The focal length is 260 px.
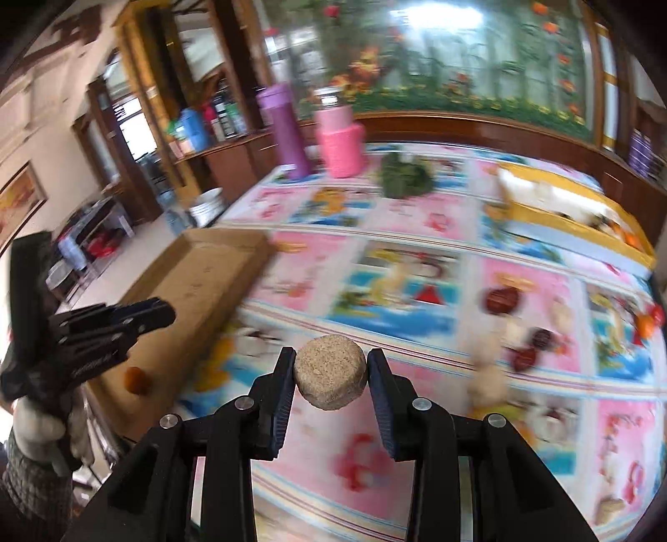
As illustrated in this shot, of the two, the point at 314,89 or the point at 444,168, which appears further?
the point at 314,89

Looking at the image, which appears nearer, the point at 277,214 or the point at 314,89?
the point at 277,214

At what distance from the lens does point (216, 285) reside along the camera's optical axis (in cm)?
32.3

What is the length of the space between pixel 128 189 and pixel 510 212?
13.609 ft

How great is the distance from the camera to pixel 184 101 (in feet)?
4.78

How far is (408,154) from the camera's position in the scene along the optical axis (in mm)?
484

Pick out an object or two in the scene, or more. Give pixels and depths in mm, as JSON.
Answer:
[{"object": "box", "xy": [200, 284], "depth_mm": 335}, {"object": "patterned tablecloth", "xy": [417, 292], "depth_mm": 250}]

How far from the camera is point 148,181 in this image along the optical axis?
2.82 meters

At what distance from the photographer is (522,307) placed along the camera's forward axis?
20.5cm

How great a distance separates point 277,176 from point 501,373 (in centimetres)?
58.2

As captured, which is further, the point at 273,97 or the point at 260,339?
the point at 273,97

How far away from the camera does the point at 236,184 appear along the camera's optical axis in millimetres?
1582

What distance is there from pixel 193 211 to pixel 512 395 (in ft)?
7.06

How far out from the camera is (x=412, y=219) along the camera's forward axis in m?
0.34

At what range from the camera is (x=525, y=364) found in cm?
15.7

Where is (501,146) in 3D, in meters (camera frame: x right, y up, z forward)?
(0.826, 0.675, 0.884)

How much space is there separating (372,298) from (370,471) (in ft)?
0.54

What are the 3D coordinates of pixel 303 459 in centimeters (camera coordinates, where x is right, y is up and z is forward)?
(-2.0, -13.1, 16.2)
